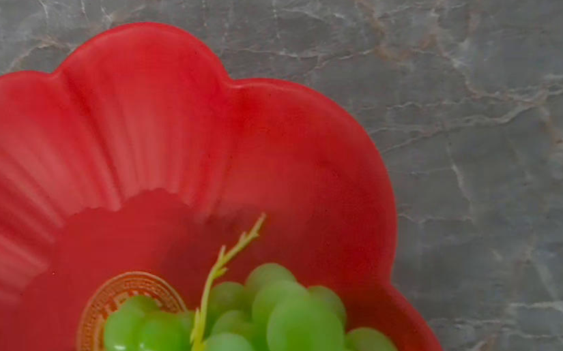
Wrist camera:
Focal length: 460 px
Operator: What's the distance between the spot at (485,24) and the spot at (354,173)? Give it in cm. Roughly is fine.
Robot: About 10 cm apart.
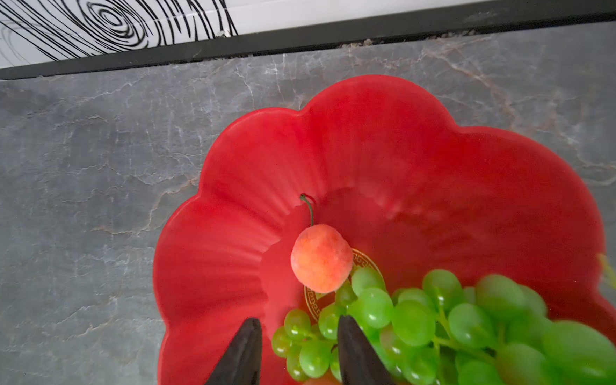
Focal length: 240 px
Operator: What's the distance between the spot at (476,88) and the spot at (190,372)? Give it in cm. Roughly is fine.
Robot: About 27 cm apart.
